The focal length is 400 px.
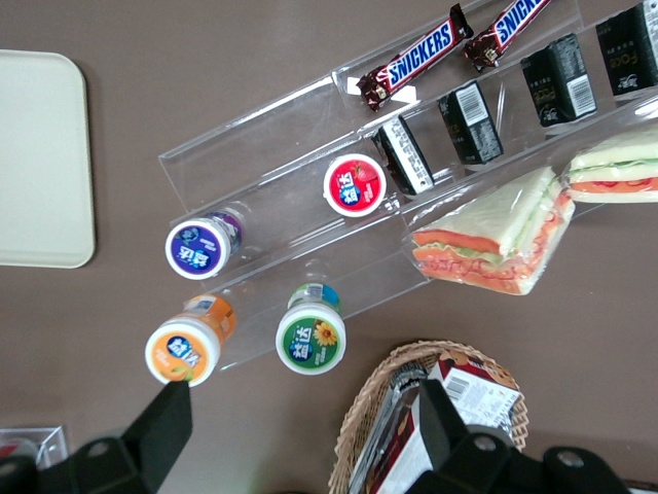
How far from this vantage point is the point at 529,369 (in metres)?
0.562

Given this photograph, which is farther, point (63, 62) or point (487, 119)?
point (63, 62)

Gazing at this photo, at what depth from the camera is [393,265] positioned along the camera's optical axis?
0.532 metres

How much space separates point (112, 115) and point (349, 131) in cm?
29.8

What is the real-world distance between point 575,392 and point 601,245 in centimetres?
21.7

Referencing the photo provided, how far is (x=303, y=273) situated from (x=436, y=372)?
208mm

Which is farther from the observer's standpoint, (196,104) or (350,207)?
(196,104)

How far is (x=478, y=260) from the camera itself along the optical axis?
0.304m

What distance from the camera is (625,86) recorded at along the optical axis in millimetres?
385

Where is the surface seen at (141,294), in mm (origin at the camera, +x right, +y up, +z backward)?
(-263, -64, -539)

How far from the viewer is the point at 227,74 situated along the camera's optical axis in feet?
1.592

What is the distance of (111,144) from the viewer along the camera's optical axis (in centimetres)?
50.1

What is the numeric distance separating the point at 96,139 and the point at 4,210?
0.516ft

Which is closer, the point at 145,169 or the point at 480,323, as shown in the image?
the point at 145,169

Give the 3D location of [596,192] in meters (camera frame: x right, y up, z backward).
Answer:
(0.231, 0.048, -0.345)

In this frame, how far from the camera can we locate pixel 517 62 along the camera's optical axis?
18.83 inches

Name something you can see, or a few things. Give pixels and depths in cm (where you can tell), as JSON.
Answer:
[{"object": "red-lidded bottle", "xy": [357, 185], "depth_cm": 34.8}, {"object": "clear stepped display rack", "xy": [308, 217]}, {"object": "wrapped sandwich", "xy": [491, 239], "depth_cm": 27.4}, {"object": "orange-lidded bottle", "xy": [183, 352], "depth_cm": 30.7}, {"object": "wicker basket", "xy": [382, 406], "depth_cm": 50.0}, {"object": "blue-lidded bottle", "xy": [198, 247], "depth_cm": 35.5}]

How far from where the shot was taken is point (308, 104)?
0.492 metres
